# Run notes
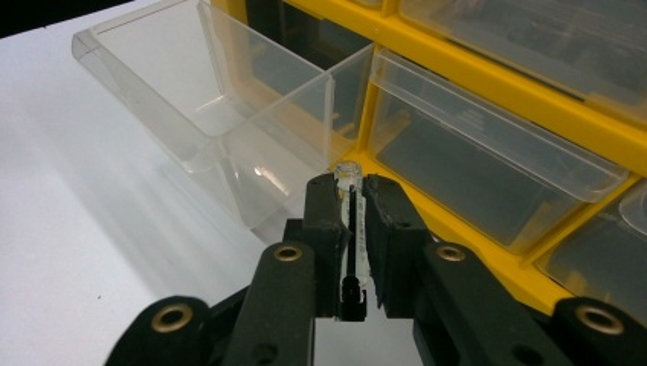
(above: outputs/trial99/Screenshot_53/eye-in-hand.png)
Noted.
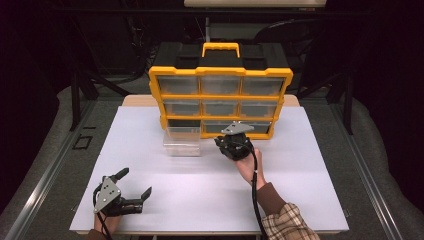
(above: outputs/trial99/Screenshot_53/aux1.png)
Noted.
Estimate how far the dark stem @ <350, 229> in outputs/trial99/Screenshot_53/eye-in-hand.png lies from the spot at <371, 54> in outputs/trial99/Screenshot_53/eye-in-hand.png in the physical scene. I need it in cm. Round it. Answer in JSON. {"estimate_cm": 12}
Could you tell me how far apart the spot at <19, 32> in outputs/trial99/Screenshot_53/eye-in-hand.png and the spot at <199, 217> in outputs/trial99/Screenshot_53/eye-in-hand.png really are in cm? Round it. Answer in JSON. {"estimate_cm": 33}
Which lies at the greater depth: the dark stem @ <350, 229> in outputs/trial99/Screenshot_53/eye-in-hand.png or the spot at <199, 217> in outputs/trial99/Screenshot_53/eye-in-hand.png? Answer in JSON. {"estimate": "spot at <199, 217> in outputs/trial99/Screenshot_53/eye-in-hand.png"}
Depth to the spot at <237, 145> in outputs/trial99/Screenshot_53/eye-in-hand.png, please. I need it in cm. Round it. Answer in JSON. {"estimate_cm": 14}
